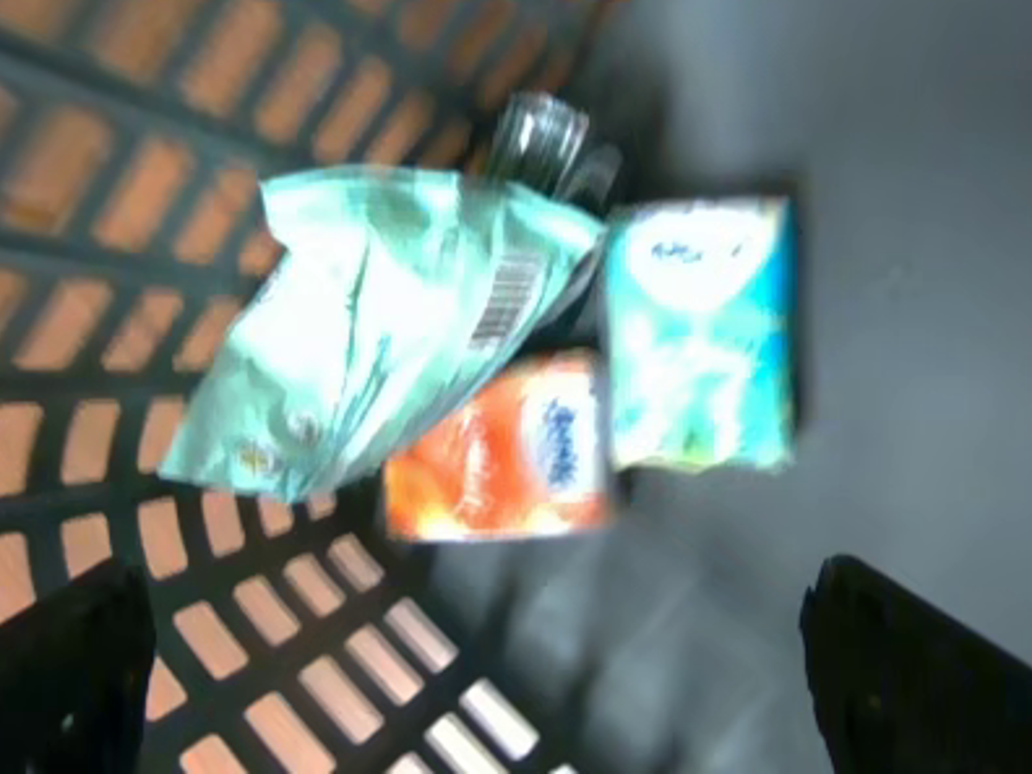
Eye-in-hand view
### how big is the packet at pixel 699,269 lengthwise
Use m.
I'd guess 0.075 metres.

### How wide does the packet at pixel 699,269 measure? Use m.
0.050 metres, roughly.

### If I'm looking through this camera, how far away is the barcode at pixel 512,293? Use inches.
8.1 inches from the camera.

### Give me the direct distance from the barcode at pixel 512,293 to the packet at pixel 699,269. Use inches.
The distance is about 2.6 inches.

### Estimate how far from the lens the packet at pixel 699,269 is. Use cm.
24.0 centimetres.

